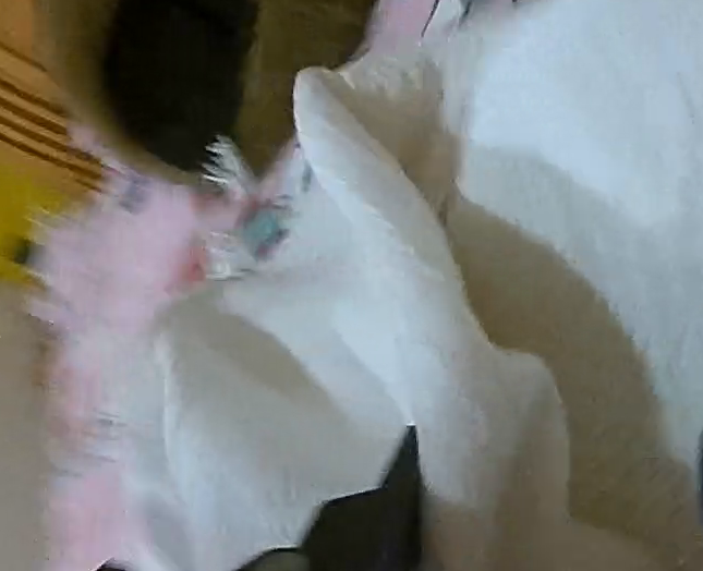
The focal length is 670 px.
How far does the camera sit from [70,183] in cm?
131.5

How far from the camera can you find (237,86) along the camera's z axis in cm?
43.7

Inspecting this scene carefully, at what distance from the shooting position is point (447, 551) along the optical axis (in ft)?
0.339

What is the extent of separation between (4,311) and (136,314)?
1262 millimetres

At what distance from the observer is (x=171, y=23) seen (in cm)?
45.6

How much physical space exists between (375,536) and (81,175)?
53.37 inches

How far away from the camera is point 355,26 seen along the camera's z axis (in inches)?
14.57

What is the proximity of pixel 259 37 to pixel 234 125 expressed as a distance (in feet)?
0.232

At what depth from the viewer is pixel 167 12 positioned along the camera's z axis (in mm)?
451

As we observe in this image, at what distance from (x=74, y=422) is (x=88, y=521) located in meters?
0.216

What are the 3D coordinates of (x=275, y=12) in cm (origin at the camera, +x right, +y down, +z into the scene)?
(-5.3, -15.8, 37.5)

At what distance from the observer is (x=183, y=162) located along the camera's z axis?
0.510 metres

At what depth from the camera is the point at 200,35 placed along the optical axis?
45.0cm

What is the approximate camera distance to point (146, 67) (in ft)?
1.565

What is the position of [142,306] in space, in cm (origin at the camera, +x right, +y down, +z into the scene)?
(-23.4, 2.3, 71.8)

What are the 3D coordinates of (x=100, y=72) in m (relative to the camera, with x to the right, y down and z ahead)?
(-0.202, -0.156, 0.476)
